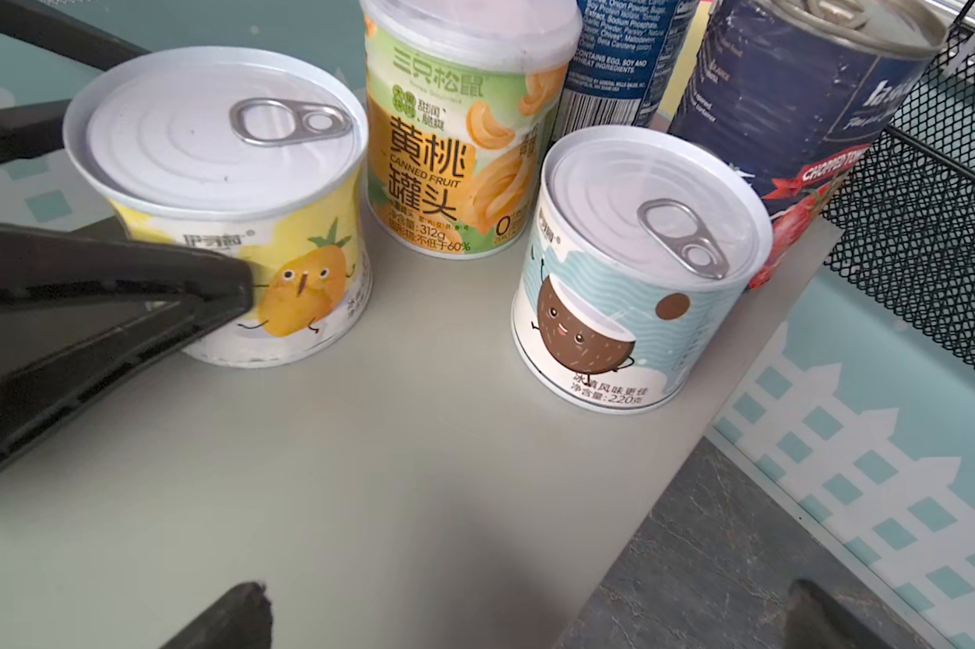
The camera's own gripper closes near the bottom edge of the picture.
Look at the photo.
TCP to the navy can at pixel (820, 47) along tool axis = 11.9cm
the navy can at pixel (820, 47) sideways distance from gripper = Right 9.4cm
wrist cam up-down from the gripper's centerline to the navy can at pixel (820, 47) = Up 8.6cm
